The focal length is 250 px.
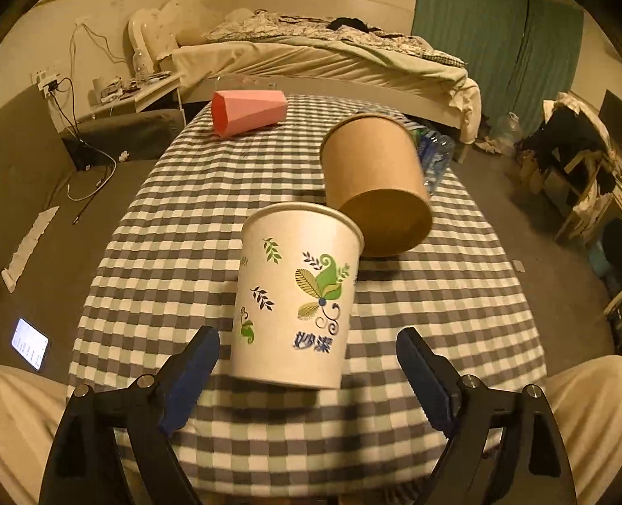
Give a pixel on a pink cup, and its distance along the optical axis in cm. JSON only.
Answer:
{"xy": [249, 111], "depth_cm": 27.8}

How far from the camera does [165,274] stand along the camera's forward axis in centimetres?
16.4

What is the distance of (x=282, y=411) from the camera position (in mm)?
117

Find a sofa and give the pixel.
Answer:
(18, 178)

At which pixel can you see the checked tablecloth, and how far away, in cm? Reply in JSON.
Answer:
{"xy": [178, 244], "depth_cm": 18.3}

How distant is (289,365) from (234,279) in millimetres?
93

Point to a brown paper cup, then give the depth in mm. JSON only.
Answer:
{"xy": [374, 182], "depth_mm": 141}

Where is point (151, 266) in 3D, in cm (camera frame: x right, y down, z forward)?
(-12.3, 1.0, 16.7)

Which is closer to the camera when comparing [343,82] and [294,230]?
[294,230]

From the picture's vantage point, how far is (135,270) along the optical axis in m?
0.16

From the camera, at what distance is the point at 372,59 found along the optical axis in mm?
1012

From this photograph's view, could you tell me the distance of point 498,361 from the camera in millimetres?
139

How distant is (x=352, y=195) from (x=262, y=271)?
0.07 meters

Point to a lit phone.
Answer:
(30, 344)

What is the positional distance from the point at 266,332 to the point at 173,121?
76.1 centimetres

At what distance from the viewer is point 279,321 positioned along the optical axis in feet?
0.32

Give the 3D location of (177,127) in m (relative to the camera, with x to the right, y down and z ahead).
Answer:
(-0.401, -0.382, 0.617)

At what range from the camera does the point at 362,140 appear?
0.17 metres

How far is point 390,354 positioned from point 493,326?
3.94 inches

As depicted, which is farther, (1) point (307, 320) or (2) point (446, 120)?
(2) point (446, 120)

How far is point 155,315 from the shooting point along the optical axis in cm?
14.3

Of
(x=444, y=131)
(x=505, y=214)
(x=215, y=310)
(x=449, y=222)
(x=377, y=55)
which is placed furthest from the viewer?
(x=444, y=131)
